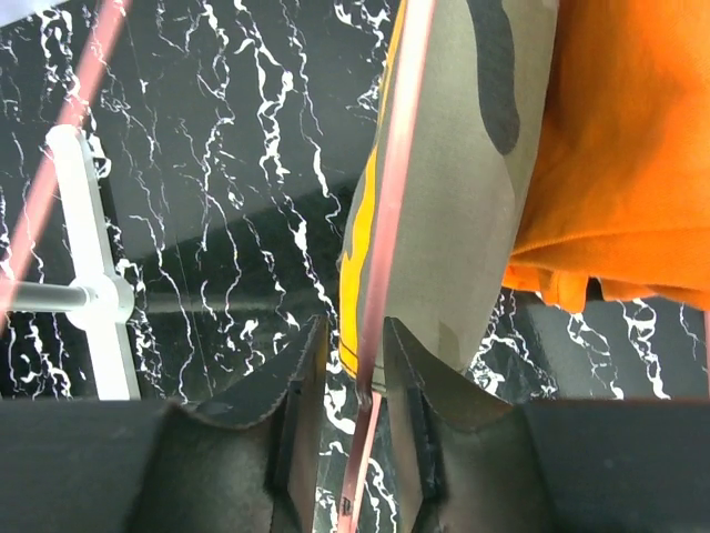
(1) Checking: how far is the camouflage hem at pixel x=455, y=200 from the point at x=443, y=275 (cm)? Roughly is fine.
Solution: 3
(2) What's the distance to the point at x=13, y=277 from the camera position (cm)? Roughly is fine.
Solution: 46
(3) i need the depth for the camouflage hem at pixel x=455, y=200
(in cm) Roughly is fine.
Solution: 16
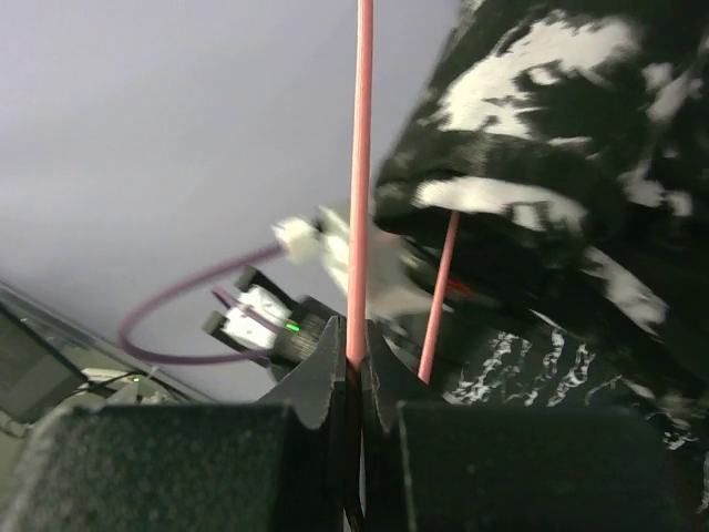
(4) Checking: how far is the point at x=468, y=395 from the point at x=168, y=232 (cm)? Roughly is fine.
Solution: 60
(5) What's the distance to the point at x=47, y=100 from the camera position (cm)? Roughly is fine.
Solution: 65
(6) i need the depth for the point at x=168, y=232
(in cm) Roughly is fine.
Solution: 77
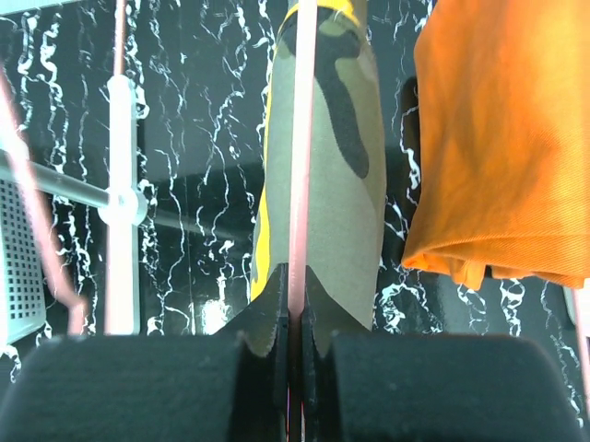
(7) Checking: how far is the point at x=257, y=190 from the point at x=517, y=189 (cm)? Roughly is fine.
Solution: 32
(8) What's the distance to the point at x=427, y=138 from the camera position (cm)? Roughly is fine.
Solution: 43
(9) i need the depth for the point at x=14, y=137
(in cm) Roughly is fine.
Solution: 53
